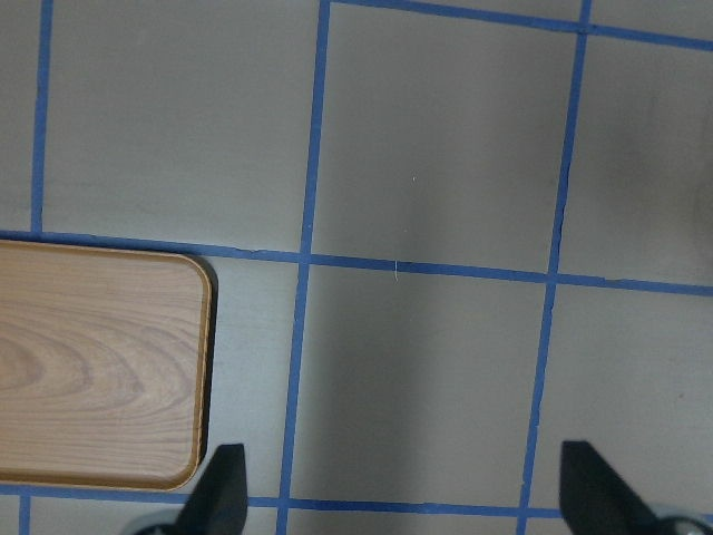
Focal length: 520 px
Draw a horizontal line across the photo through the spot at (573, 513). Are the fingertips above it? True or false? True
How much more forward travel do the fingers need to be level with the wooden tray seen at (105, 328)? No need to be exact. 31 centimeters
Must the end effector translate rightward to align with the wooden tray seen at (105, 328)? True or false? False
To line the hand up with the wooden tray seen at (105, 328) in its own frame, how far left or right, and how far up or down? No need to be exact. Left: 25 centimeters, down: 3 centimeters
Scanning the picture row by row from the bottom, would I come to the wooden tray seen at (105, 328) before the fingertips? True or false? False
